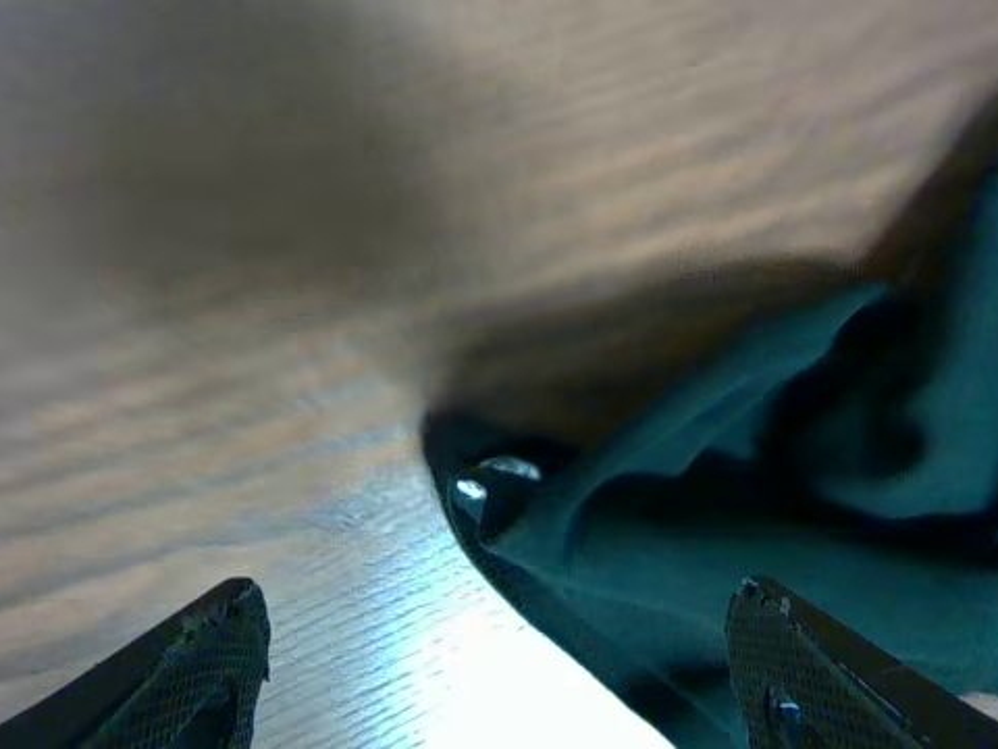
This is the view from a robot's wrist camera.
(1) Compute the distance along the gripper's forward axis from the finger tips to the black fabric at x=901, y=456. Round it.
Solution: About 9 centimetres
(2) Is the black fabric at x=901, y=456 sitting left or right of the fingertips?
Solution: Right
